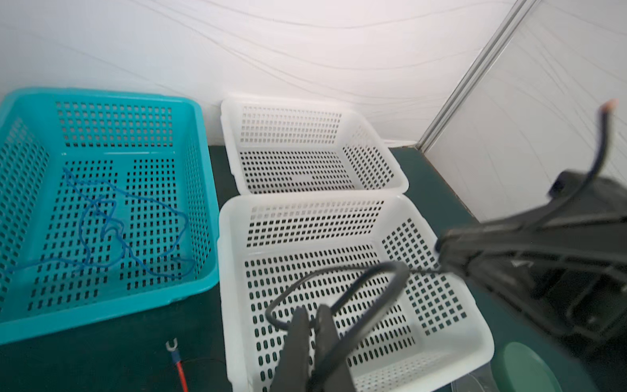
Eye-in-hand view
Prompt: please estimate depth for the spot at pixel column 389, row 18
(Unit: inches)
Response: 20.7 in.

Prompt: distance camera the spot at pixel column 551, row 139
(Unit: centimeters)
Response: 61.5 cm.

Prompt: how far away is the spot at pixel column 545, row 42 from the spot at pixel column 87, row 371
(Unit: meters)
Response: 0.982 m.

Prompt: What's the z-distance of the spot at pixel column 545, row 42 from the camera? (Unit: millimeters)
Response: 602 mm.

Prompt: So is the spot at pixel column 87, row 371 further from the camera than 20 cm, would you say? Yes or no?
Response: Yes.

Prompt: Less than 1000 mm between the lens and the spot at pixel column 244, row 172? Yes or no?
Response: Yes.

